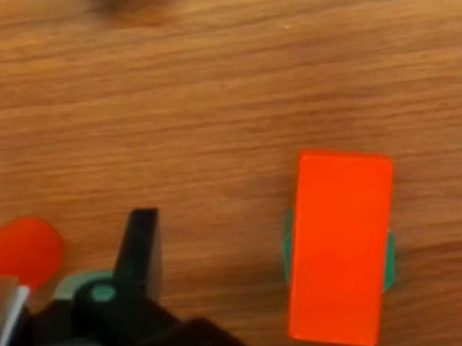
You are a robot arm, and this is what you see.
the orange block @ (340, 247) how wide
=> 2.8 centimetres
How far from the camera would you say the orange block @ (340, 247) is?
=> 19.1 centimetres
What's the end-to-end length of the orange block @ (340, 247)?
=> 6.1 centimetres
